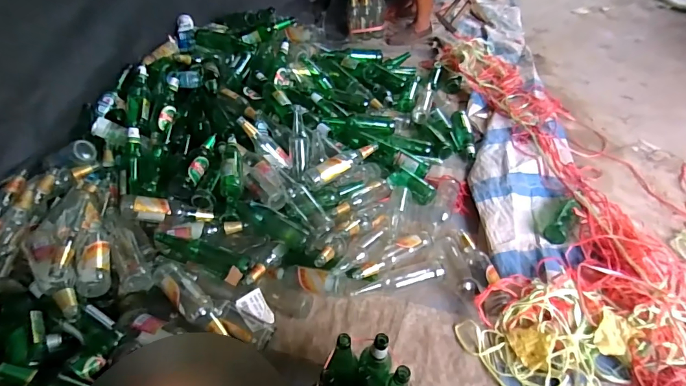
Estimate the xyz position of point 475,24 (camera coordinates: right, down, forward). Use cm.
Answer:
(75.8, -96.2, 219.6)

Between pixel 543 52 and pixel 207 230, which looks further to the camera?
pixel 543 52

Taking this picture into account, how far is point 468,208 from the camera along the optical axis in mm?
1249

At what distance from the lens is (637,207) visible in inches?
50.23

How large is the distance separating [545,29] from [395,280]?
6.118 feet

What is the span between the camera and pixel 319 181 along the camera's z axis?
116.8 centimetres

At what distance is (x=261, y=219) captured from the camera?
3.647 feet

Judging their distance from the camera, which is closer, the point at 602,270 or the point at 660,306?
the point at 660,306

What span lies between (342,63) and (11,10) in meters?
1.037

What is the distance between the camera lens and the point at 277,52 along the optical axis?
149.6 cm

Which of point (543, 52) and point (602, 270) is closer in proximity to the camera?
point (602, 270)

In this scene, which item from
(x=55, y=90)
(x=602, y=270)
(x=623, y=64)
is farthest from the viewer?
(x=623, y=64)

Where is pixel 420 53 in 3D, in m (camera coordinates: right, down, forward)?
(0.402, -0.724, 1.991)

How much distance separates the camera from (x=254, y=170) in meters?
1.241

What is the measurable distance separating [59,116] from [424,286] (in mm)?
1234

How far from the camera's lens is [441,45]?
1992mm

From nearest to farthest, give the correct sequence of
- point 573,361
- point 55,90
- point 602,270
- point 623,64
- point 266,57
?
point 573,361, point 602,270, point 55,90, point 266,57, point 623,64

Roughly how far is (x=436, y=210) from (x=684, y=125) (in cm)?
117.0

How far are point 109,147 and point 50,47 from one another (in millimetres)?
332

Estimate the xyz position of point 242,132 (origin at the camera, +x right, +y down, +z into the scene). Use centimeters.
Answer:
(-34.4, -20.7, 131.2)

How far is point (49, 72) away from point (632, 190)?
191.0 cm

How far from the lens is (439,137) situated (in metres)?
1.430

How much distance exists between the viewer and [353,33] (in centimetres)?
218.0
